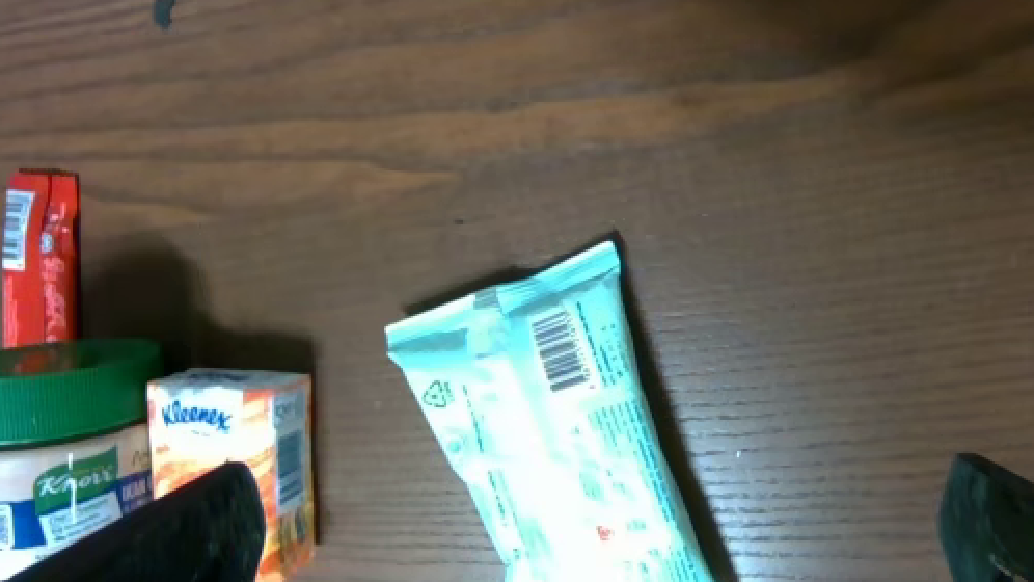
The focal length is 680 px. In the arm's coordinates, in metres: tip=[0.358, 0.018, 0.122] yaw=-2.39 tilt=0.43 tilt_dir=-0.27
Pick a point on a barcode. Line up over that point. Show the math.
Barcode: pixel (551, 329)
Spot straight below the gripper: (684, 355)
Offset right in the image ≈ -0.041 m
Offset up in the image ≈ 0.009 m
Image right, in the arm's axes = (cos(yaw), sin(yaw)) = (cos(-2.39), sin(-2.39)) = (-0.731, -0.683)
Image up, in the arm's axes = (-sin(yaw), cos(yaw)) = (0.683, -0.731)
Move = offset right · image right + offset up · image up = -0.041 · (-0.731, -0.683) + 0.009 · (0.683, -0.731) = (0.036, 0.021) m
Goal = tip + move = (0.358, 0.018) + (0.036, 0.021) = (0.394, 0.039) m
Distance to move = √(0.036² + 0.021²) = 0.042 m
Lined up already (within 0.02 m)? 0.042 ≥ 0.02, so no
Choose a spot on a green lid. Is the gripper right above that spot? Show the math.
Green lid: pixel (44, 393)
Spot straight below the gripper: (684, 355)
Offset right in the image ≈ -0.207 m
Offset up in the image ≈ -0.013 m
Image right, in the arm's axes = (cos(yaw), sin(yaw)) = (cos(-2.39), sin(-2.39)) = (-0.731, -0.683)
Image up, in the arm's axes = (-sin(yaw), cos(yaw)) = (0.683, -0.731)
Move = offset right · image right + offset up · image up = -0.207 · (-0.731, -0.683) + (-0.013) · (0.683, -0.731) = (0.142, 0.151) m
Goal = tip + move = (0.358, 0.018) + (0.142, 0.151) = (0.500, 0.169) m
Distance to move = √(0.142² + 0.151²) = 0.207 m
Lined up (within 0.02 m)? 0.207 ≥ 0.02, so no
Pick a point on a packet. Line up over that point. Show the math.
Packet: pixel (40, 248)
Spot straight below the gripper: (684, 355)
Offset right in the image ≈ -0.260 m
Offset up in the image ≈ 0.034 m
Image right, in the arm's axes = (cos(yaw), sin(yaw)) = (cos(-2.39), sin(-2.39)) = (-0.731, -0.683)
Image up, in the arm's axes = (-sin(yaw), cos(yaw)) = (0.683, -0.731)
Move = offset right · image right + offset up · image up = -0.260 · (-0.731, -0.683) + 0.034 · (0.683, -0.731) = (0.213, 0.153) m
Goal = tip + move = (0.358, 0.018) + (0.213, 0.153) = (0.571, 0.171) m
Distance to move = √(0.213² + 0.153²) = 0.262 m
Lined up already (within 0.02 m)? 0.262 ≥ 0.02, so no
